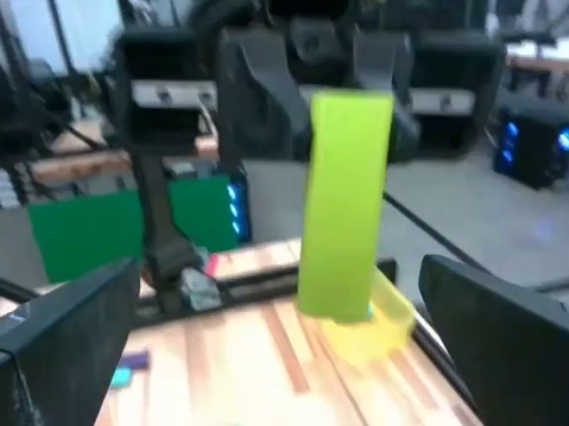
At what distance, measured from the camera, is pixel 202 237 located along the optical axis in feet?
5.638

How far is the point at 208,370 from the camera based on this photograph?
0.579 meters

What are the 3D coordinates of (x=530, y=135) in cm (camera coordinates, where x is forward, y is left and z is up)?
(304.9, -184.8, 58.3)

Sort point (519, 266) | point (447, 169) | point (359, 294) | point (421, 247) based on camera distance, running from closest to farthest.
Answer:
point (359, 294)
point (519, 266)
point (421, 247)
point (447, 169)

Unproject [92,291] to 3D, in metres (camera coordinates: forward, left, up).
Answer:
(0.077, 0.040, -0.016)

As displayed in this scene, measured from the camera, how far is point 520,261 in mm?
2235

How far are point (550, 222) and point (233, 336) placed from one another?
2.652 metres

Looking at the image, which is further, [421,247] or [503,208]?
[503,208]

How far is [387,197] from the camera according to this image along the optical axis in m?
3.069

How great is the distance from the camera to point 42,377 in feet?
0.198

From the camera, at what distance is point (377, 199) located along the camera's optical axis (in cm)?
12.5

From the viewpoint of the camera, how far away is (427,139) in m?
0.216

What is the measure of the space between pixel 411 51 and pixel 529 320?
0.457 feet

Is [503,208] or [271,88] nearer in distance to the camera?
[271,88]

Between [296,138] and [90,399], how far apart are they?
0.088m

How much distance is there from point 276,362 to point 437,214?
96.63 inches

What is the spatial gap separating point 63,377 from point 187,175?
168.7cm

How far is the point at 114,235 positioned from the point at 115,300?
5.254 feet

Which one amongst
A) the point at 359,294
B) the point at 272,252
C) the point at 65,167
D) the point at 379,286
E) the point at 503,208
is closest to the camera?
the point at 359,294

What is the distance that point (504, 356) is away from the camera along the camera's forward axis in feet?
0.268

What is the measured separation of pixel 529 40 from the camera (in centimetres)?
359.6

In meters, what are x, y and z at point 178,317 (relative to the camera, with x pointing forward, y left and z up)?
(0.672, 0.188, -0.185)

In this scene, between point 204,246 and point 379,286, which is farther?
point 204,246
